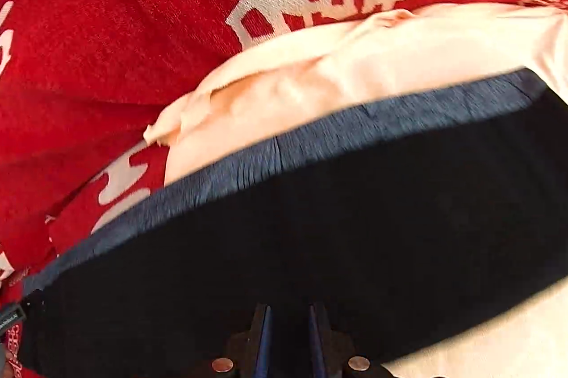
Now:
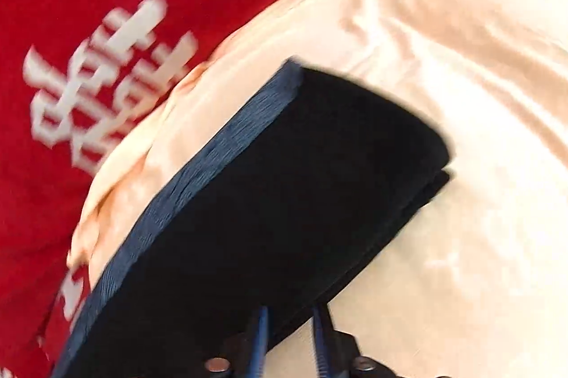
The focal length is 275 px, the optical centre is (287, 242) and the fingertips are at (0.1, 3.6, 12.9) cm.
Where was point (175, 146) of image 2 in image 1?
[360, 71]
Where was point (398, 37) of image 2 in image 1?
out of view
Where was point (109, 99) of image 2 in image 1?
out of view
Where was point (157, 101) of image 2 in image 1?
[351, 16]
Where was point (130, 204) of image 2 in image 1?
[274, 101]
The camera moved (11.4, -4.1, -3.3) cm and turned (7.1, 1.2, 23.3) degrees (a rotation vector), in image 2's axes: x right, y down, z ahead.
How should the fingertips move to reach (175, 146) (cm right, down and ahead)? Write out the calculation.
Same point in image 1: (360, 71)
Lens distortion: too large to triangulate
Depth ≈ 24.7 cm
Right of the camera ≈ -11.2 cm
Down from the camera ≈ -9.5 cm
From the fingertips = (right, down, depth) − fingertips = (-11.2, -9.5, 24.7) − (0.1, 3.6, 12.9) = (-11.3, -13.1, 11.8) cm
Would closing now pinch that exact spot? no
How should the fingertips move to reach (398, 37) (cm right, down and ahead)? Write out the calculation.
Same point in image 1: out of view, so can't triangulate
Depth ≈ 18.7 cm
Right of the camera ≈ 10.3 cm
Down from the camera ≈ -19.1 cm
From the fingertips = (right, down, depth) − fingertips = (10.3, -19.1, 18.7) − (0.1, 3.6, 12.9) = (10.2, -22.7, 5.8) cm
Would closing now pinch that exact spot? no
